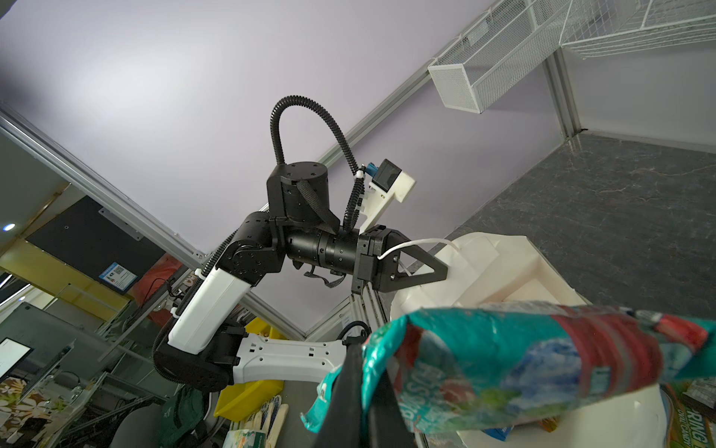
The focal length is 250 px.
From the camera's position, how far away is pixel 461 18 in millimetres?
578

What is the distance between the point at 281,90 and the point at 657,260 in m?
0.759

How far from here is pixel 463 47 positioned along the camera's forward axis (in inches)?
22.71

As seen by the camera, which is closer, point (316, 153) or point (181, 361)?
point (181, 361)

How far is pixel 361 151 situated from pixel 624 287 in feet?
1.838

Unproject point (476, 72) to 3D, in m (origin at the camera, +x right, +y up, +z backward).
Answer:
(0.217, 0.253, -0.477)

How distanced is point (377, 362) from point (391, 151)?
2.048 ft

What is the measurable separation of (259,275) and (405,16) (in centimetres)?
58.4

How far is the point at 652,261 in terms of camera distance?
1.348ft

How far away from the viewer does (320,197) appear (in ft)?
0.995

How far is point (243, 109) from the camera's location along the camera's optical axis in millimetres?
572

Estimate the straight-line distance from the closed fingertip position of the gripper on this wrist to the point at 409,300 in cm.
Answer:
24.1

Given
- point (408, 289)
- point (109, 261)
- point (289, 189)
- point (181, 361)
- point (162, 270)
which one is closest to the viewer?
point (289, 189)

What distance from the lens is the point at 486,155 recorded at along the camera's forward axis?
715 millimetres

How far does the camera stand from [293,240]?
32.4 centimetres

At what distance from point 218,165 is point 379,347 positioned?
651 mm

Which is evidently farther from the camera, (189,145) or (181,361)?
(189,145)

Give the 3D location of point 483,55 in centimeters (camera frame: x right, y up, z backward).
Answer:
(28.1, 34.8, -58.4)

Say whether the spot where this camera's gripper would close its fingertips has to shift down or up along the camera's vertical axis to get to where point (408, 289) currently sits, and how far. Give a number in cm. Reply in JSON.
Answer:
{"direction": "down", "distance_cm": 3.9}

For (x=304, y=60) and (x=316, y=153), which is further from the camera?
(x=316, y=153)

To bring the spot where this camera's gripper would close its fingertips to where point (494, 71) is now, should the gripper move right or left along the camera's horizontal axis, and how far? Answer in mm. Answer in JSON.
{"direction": "right", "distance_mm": 251}

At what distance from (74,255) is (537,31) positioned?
1139mm

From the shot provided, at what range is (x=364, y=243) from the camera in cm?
28.0

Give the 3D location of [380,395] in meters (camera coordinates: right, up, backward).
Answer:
(0.005, -0.046, -0.069)

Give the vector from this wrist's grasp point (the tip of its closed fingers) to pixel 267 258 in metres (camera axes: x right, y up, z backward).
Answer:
(-0.118, 0.000, -0.220)

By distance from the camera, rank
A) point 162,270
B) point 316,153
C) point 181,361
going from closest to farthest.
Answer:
point 181,361, point 316,153, point 162,270

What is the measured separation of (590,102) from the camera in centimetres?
63.7
